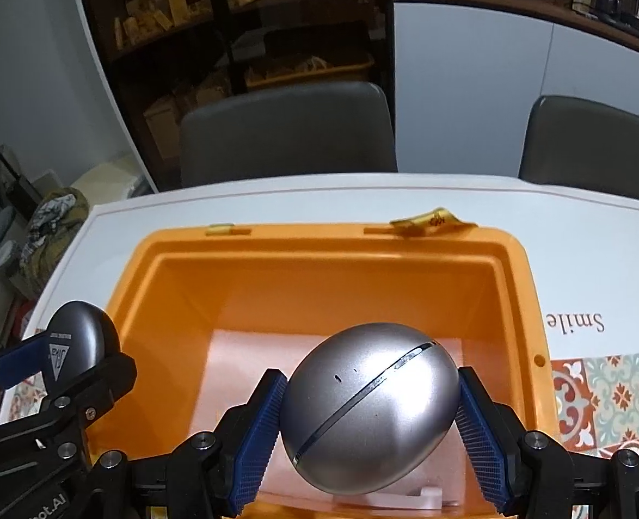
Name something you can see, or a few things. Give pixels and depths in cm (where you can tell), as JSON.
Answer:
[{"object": "silver egg-shaped case", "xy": [369, 411], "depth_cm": 8.7}, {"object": "grey case", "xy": [77, 337]}]

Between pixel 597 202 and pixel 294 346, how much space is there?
0.512 metres

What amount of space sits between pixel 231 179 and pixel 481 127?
642mm

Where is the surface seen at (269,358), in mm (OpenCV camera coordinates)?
(-51, 96, 318)

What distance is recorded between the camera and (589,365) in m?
0.254

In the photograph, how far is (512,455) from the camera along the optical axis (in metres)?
0.058

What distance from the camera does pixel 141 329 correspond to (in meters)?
0.237

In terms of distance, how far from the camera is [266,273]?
0.256m

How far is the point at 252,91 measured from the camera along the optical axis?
882 mm

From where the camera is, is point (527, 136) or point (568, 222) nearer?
point (568, 222)

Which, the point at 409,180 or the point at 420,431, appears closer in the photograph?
the point at 420,431

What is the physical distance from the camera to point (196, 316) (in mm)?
316

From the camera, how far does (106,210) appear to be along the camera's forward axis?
596mm

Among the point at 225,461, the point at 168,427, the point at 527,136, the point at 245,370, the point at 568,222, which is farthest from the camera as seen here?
the point at 527,136

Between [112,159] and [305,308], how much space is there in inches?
63.85

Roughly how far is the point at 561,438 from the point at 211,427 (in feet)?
1.100

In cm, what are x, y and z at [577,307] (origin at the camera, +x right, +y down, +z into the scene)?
(29.4, 4.9, 30.0)

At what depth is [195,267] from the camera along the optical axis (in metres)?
0.264
